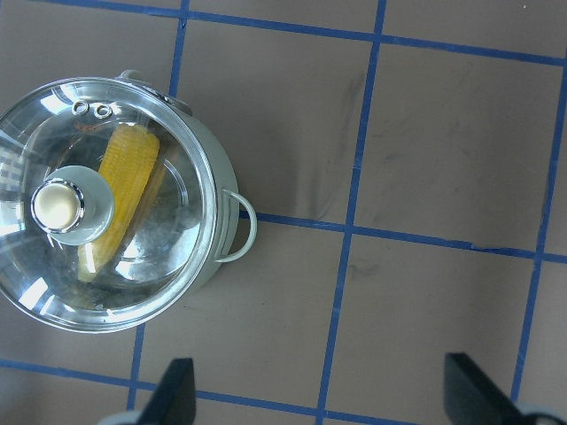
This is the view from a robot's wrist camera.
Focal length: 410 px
How much reach is still needed along the approach axis to get level with the corn near 133,148? [cm] Round it. Just the number.
28
How far apart sideways are the gripper tips and the corn near 133,148, and in what direction? [cm] Round it.
17 left
Left/right offset of the pot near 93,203 with respect to the end effector? [cm] Round it.
17 left
In gripper-forward terms, how far away is the pot from the tips? [cm] Round it. Just the number.
19
